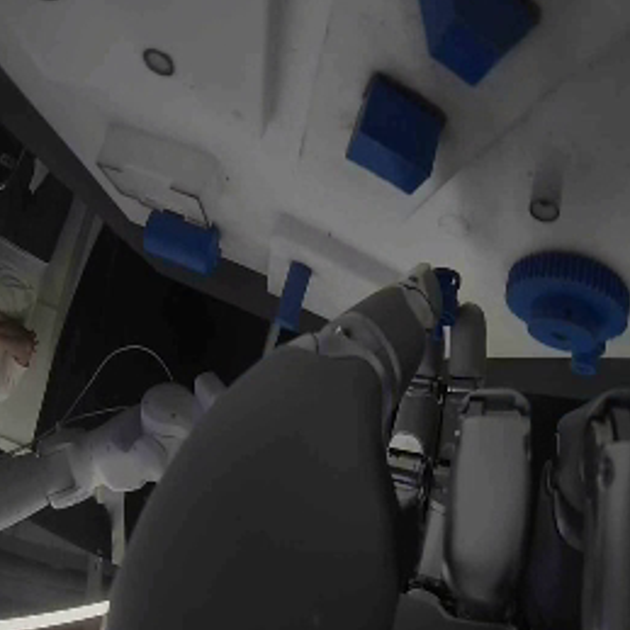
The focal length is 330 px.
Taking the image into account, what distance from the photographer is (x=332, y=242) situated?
20.5cm

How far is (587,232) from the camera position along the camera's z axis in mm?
96

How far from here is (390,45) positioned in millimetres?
71

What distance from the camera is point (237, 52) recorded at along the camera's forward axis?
0.295 feet

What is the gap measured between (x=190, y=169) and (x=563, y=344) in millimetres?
204

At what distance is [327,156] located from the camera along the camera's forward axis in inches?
4.81

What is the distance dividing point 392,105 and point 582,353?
0.151 metres

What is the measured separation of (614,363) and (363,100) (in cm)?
22.5

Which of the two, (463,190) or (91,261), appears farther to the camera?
(91,261)

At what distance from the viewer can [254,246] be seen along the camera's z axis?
28.3cm

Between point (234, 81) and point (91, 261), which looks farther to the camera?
point (91, 261)

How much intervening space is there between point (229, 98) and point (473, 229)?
4.27 inches

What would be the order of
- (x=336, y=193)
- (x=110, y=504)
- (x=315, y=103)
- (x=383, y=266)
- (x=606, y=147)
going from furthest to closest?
1. (x=110, y=504)
2. (x=383, y=266)
3. (x=336, y=193)
4. (x=315, y=103)
5. (x=606, y=147)

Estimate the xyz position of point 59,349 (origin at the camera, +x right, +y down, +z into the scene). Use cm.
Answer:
(-128.2, 7.5, 137.7)

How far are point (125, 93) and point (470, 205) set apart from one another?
14.7cm

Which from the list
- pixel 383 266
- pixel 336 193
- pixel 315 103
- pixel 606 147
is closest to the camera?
pixel 606 147

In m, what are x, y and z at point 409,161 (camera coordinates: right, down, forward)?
(0.024, -0.033, 0.081)

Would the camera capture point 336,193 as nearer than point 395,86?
No

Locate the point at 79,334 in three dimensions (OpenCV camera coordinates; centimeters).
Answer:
(-114.2, 2.5, 137.4)

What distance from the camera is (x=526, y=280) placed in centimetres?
12.8

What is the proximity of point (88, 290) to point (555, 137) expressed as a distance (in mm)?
1762

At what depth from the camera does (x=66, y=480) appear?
0.454m

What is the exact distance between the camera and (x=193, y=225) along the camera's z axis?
252 mm
